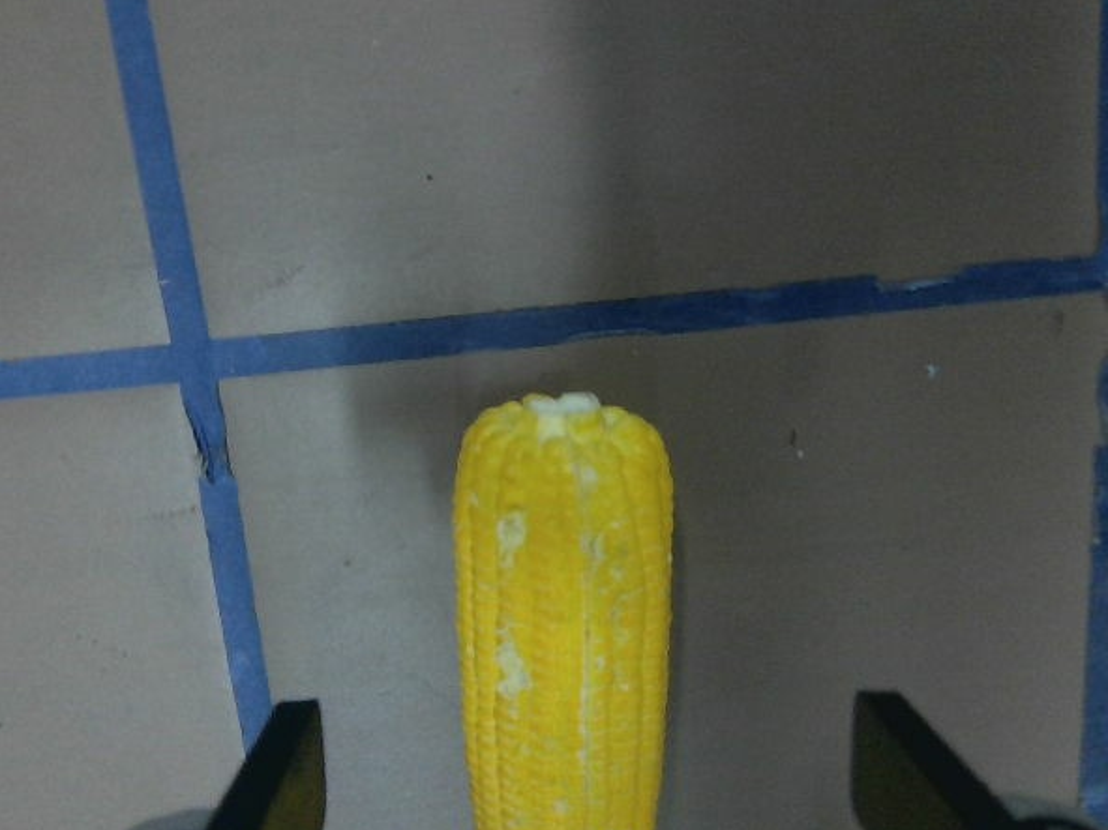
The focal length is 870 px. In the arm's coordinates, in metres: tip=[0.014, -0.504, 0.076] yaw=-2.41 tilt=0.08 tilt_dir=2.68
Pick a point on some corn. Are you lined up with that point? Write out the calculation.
Corn: pixel (565, 516)
Going straight down, the gripper lands at: (567, 645)
Offset right in the image ≈ 0.000 m
Offset up in the image ≈ 0.030 m
Image right, in the arm's axes = (cos(yaw), sin(yaw)) = (cos(-2.41), sin(-2.41)) = (-0.744, -0.668)
Image up, in the arm's axes = (-sin(yaw), cos(yaw)) = (0.668, -0.744)
Move = offset right · image right + offset up · image up = 0.000 · (-0.744, -0.668) + 0.030 · (0.668, -0.744) = (0.020, -0.022) m
Goal = tip + move = (0.014, -0.504) + (0.020, -0.022) = (0.034, -0.526) m
Length of the move = √(0.020² + (-0.022)²) = 0.030 m
Lined up (within 0.02 m)? 0.030 ≥ 0.02, so no
